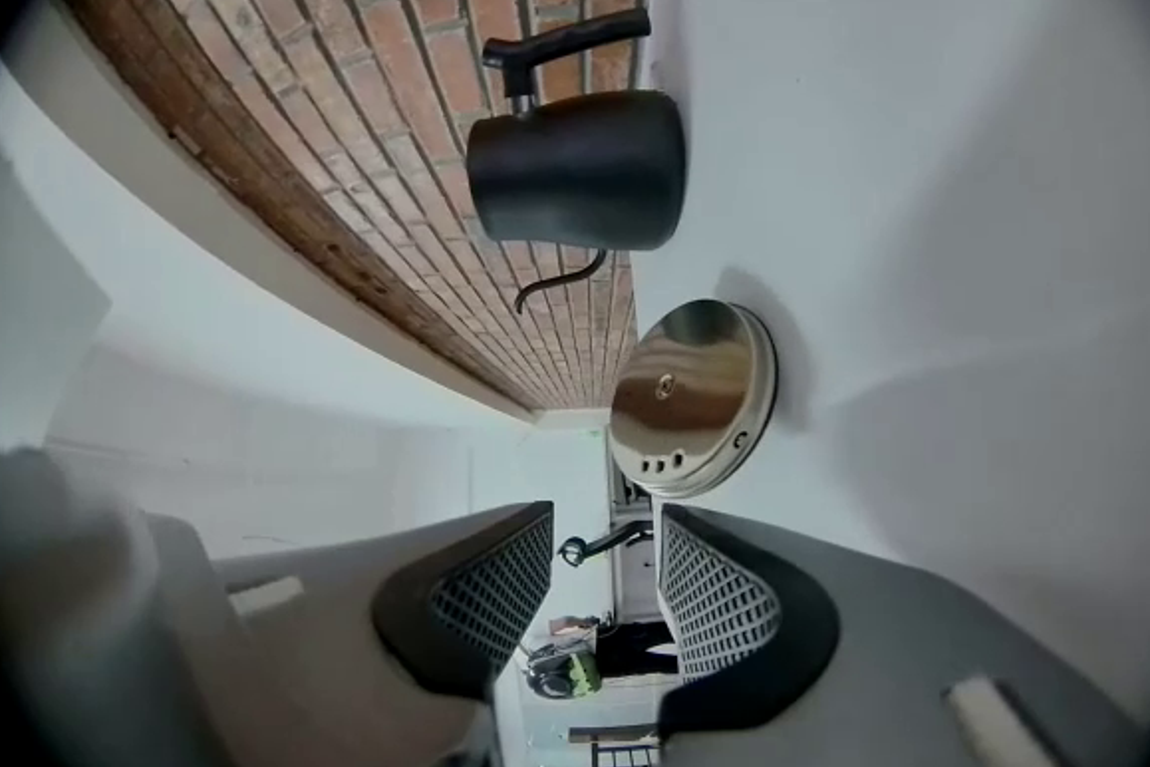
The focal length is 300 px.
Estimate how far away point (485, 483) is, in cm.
276.9
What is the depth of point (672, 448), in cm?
11.3
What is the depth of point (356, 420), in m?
2.301
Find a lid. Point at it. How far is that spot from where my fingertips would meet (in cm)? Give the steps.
Where the fingertips would meet: pixel (586, 507), depth ≈ 10.7 cm
Lid: pixel (692, 394), depth ≈ 11.3 cm
Ahead = object depth - fingertip depth = 11.3 - 10.7 = 0.6 cm
Right of the fingertips ≈ 4.1 cm
Down from the fingertips ≈ -4.2 cm
Total distance = √(ahead² + right² + down²) = √(0.6² + 4.1² + (-4.2)²) = 5.9 cm
